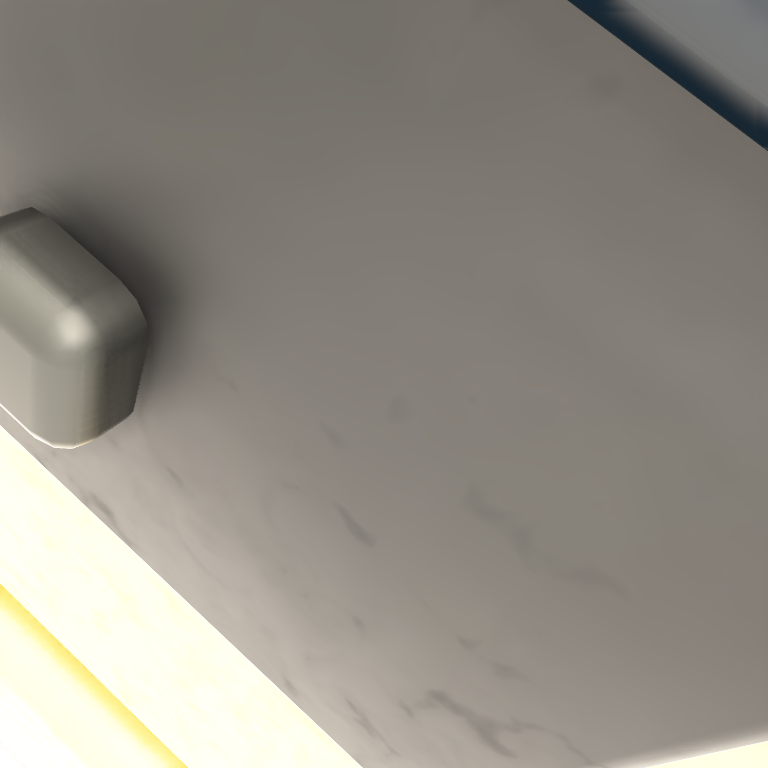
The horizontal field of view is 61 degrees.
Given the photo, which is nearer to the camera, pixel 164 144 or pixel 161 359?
pixel 164 144

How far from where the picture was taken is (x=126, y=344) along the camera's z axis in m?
0.20

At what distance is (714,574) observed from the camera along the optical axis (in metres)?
0.14

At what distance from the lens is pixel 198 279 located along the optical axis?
6.96 inches

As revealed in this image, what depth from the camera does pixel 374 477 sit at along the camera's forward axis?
0.18 m

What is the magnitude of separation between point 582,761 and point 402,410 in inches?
4.94

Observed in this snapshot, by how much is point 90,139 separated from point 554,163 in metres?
0.12

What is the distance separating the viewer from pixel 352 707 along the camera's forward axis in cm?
26.5

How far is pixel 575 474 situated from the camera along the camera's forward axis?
0.14 metres

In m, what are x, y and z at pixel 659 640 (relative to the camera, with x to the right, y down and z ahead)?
(0.065, 0.060, 0.154)

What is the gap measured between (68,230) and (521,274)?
14.5 centimetres

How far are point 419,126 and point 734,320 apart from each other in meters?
0.06

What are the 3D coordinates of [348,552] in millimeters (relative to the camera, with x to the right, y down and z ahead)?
(-11, 53, 207)

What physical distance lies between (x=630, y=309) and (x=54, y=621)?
0.76m

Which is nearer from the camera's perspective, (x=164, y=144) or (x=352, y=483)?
(x=164, y=144)

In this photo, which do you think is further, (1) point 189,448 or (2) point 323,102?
(1) point 189,448

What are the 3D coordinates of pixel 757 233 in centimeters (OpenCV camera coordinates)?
(5.7, -2.3, 9.9)

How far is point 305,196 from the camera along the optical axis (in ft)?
0.47

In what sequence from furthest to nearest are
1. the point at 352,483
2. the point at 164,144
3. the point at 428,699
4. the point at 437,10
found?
the point at 428,699
the point at 352,483
the point at 164,144
the point at 437,10

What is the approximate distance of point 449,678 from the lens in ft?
0.70

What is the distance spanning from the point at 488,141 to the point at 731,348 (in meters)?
0.05

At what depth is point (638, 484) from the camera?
134 mm

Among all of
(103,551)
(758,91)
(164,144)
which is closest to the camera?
(758,91)
